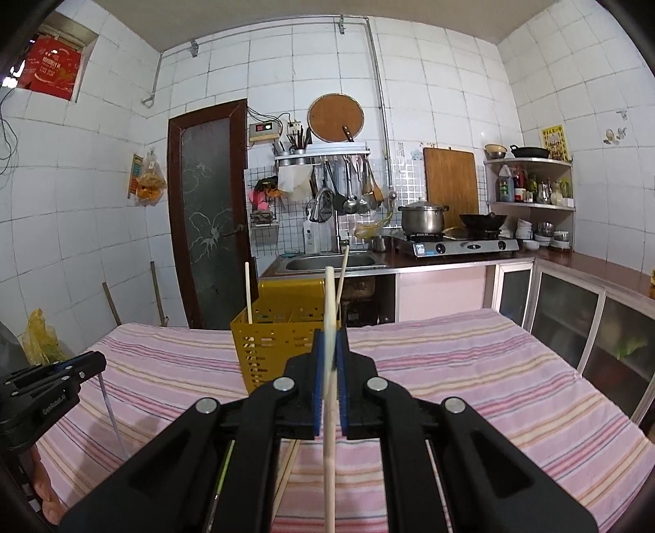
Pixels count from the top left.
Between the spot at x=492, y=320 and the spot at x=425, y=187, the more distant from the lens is the spot at x=425, y=187.
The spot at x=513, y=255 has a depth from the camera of 1.17 m.
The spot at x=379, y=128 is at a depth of 1.47 m.
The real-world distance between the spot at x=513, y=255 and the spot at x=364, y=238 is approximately 0.94 m.
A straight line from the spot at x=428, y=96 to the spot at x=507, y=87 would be 0.94 m long.
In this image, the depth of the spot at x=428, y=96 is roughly 1.42 m.
